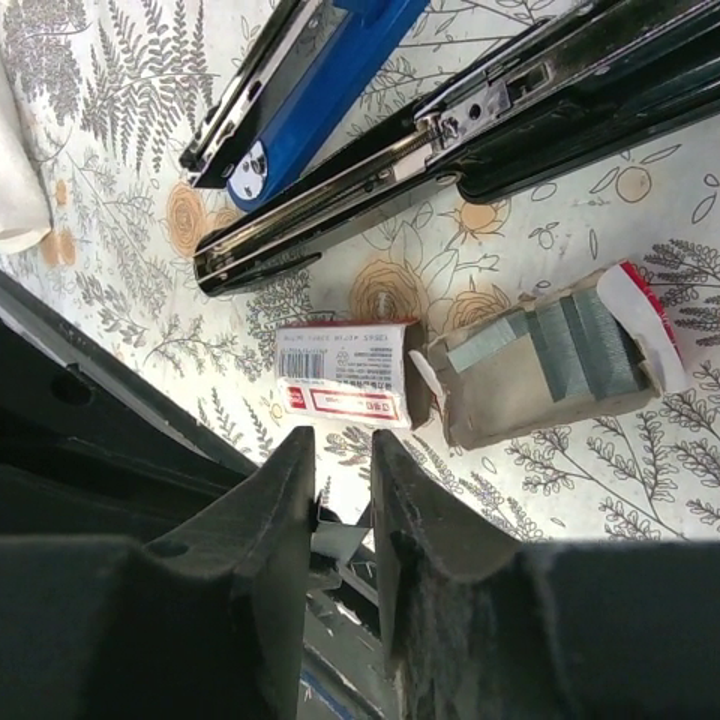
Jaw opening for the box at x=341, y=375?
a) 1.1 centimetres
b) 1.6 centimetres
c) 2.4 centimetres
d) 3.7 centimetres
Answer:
d
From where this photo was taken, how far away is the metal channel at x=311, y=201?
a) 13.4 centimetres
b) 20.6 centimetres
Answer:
b
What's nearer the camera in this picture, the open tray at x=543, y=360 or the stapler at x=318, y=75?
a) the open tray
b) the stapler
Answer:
a
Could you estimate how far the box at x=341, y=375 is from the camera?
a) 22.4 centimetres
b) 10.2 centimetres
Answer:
a
